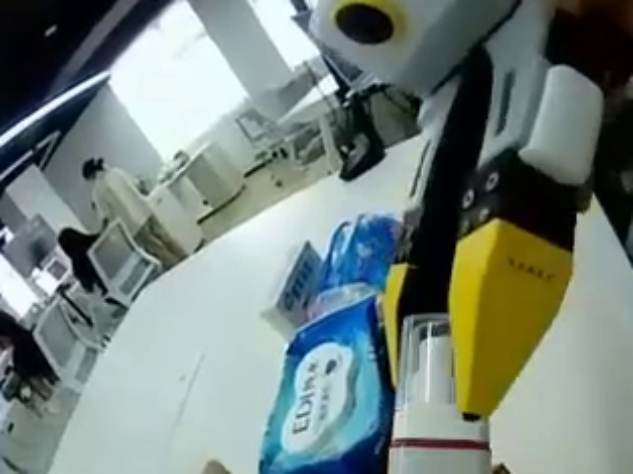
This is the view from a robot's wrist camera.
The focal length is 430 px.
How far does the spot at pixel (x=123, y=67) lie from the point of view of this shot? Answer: 4.590 m.
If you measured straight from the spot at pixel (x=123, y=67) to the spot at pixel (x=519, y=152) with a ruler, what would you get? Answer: 5.567 m.
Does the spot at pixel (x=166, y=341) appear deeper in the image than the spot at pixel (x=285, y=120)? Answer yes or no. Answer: No.
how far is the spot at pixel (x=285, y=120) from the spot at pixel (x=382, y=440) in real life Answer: 2.296 m.
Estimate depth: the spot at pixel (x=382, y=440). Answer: 0.277 m.
